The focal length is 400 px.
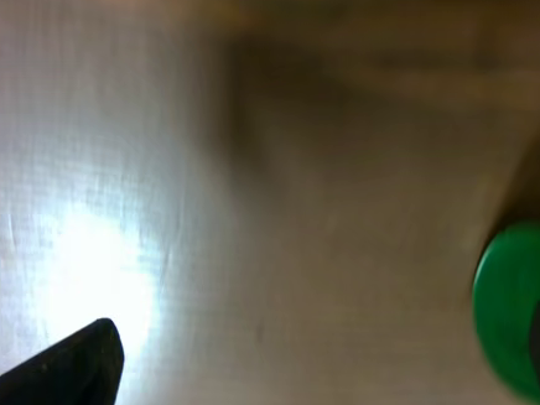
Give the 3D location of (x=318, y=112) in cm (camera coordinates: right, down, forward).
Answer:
(1.8, -3.3, 14.7)

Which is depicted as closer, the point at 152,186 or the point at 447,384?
the point at 152,186

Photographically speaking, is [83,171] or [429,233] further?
[429,233]

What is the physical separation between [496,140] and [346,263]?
3.18 inches

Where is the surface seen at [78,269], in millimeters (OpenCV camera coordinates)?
(-71, 25, 160)

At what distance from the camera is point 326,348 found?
0.18m

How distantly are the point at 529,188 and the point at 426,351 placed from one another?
0.299ft

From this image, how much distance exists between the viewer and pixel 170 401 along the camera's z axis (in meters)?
0.18

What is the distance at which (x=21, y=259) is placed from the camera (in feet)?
0.52

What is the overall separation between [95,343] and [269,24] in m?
0.11

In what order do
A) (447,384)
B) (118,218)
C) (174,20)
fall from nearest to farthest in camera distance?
(174,20) → (118,218) → (447,384)

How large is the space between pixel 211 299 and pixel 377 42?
0.390ft

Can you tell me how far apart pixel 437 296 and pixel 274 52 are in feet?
0.42

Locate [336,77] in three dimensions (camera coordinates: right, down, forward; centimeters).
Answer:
(2.4, -4.5, 14.3)

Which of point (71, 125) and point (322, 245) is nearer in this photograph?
point (71, 125)

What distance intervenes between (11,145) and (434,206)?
0.16 m

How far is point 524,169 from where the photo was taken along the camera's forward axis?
6.36 inches

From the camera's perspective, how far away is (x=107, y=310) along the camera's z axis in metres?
0.17

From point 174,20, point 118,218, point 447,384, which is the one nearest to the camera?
point 174,20

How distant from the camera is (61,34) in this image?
0.435 feet

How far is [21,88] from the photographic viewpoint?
0.451ft

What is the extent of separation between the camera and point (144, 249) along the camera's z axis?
6.29 inches

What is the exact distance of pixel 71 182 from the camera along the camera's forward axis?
14.9 cm
